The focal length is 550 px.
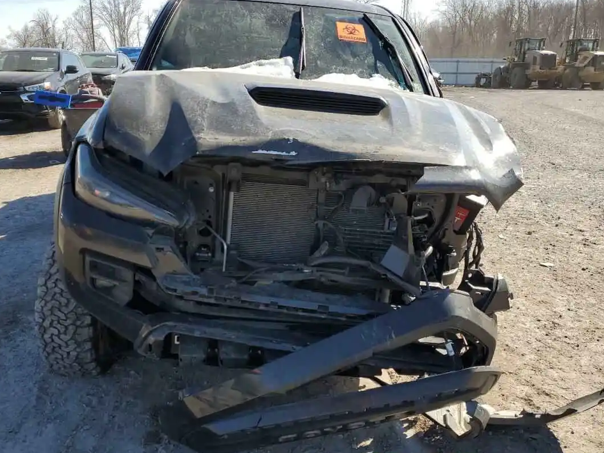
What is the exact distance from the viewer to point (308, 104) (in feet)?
8.23

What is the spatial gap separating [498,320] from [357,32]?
83.0 inches

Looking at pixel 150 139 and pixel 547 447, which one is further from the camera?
pixel 547 447

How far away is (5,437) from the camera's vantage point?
2307mm

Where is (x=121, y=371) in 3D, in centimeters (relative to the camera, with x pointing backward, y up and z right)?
(-283, -75, -94)

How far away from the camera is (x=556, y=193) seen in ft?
23.0

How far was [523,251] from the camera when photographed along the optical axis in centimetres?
495

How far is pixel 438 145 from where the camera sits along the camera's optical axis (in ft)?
7.57

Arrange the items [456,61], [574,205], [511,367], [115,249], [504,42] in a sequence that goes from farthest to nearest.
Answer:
[504,42], [456,61], [574,205], [511,367], [115,249]

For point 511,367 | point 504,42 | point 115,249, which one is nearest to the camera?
point 115,249

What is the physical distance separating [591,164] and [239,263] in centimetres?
814

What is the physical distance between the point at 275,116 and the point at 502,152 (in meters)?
1.04

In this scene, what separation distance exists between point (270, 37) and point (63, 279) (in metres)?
2.05

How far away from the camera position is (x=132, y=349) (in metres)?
2.96

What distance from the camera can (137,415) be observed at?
2.53 m

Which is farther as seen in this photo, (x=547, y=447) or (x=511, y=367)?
(x=511, y=367)

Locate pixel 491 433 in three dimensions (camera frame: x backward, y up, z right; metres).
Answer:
(-2.58, -0.95, 0.86)

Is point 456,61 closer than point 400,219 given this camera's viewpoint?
No

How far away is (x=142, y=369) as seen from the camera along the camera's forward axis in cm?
286

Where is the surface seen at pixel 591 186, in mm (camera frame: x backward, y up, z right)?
(-7314, 512, 3730)

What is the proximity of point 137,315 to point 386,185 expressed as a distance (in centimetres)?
116

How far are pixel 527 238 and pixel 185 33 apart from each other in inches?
144

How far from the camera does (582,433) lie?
104 inches
